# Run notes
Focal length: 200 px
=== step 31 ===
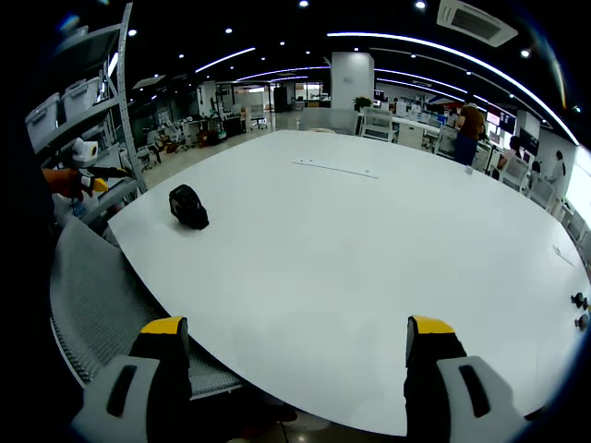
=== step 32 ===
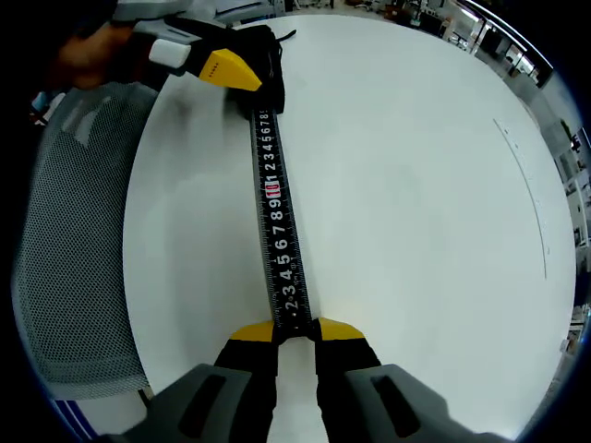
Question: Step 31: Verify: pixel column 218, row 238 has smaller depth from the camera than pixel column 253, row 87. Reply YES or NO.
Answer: YES.

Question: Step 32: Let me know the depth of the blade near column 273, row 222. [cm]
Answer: About 13 cm.

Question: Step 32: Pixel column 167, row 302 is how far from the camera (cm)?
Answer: About 13 cm.

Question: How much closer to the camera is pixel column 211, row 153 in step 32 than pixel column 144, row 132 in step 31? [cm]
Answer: 371 cm.

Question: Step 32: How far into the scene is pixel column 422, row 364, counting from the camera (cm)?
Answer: About 11 cm.

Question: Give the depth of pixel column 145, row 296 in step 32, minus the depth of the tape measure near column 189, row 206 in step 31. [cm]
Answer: -22 cm.

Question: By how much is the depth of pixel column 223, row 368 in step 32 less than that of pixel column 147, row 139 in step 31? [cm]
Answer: 378 cm.

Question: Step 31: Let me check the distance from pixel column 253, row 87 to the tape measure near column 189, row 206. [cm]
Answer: About 698 cm.

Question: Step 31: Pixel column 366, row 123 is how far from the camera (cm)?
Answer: About 251 cm.

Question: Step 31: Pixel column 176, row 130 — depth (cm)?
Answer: About 436 cm.

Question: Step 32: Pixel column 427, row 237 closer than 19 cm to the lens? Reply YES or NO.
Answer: YES.

